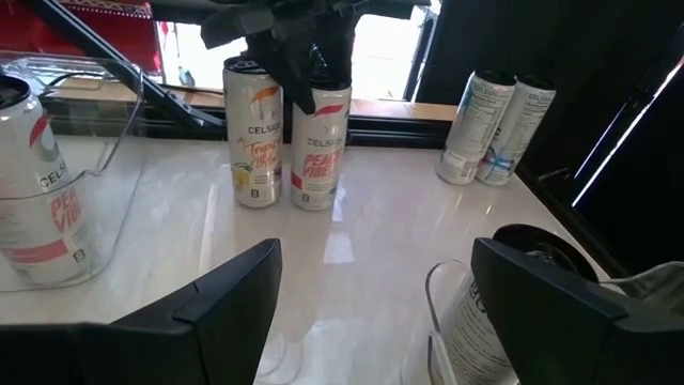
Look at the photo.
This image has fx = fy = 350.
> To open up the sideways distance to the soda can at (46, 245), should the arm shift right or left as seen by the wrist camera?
right
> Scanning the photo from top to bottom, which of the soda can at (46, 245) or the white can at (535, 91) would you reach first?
the white can
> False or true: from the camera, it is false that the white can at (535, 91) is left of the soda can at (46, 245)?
true
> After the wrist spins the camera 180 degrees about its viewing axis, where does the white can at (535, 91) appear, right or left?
left
